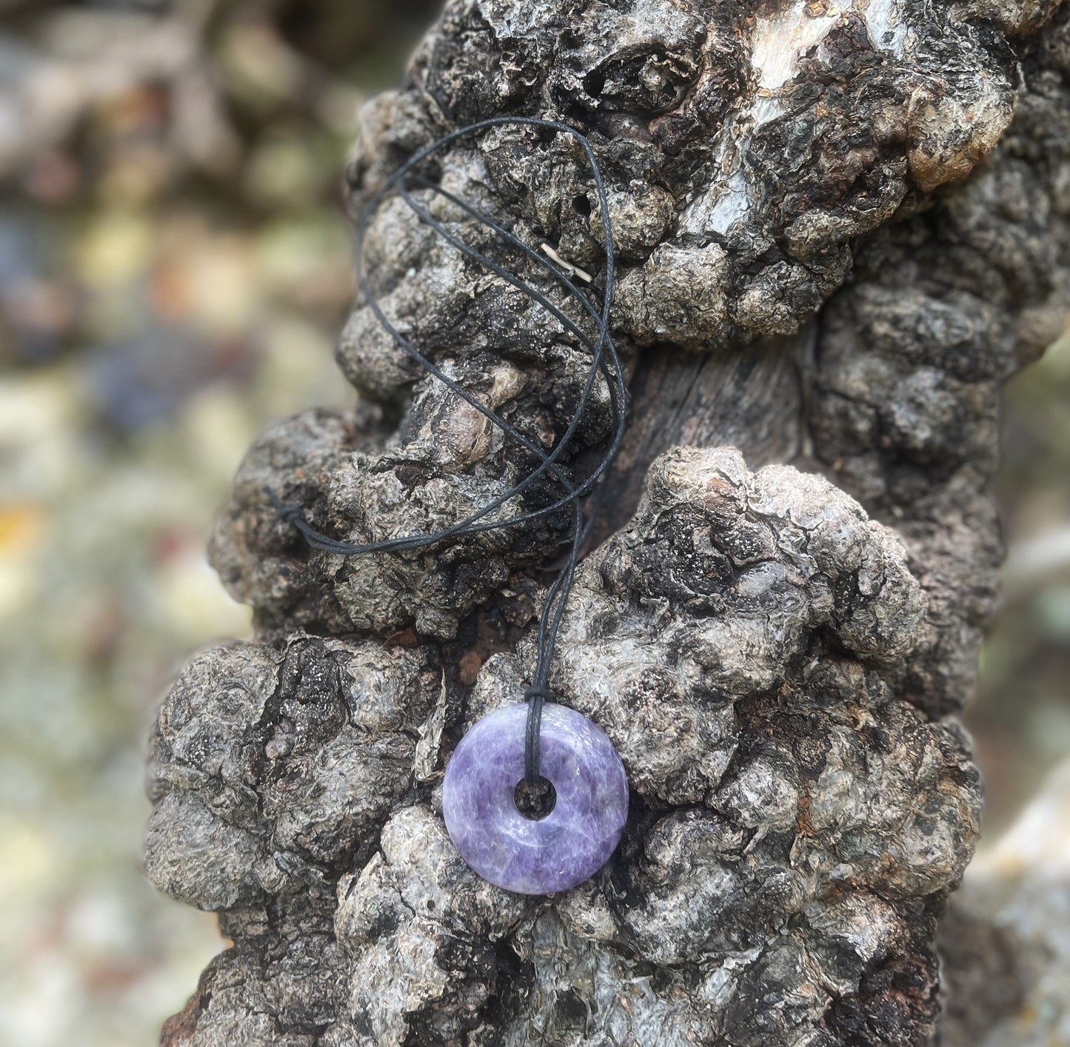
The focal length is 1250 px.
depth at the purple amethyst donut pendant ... 249 mm.
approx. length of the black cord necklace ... 157 mm.
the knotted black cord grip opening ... 81 mm.
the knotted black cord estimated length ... 144 mm.
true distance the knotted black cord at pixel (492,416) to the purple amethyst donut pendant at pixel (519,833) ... 88 mm.
